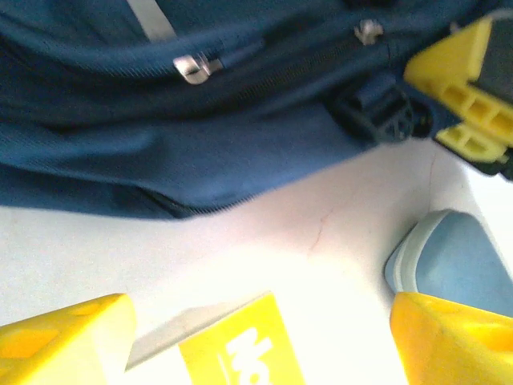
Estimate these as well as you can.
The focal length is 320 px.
**to get to the orange booklet at (240, 353), which way does the gripper go and how far on each axis
Answer in meters.**
left by 0.011 m; down by 0.088 m; forward by 0.052 m

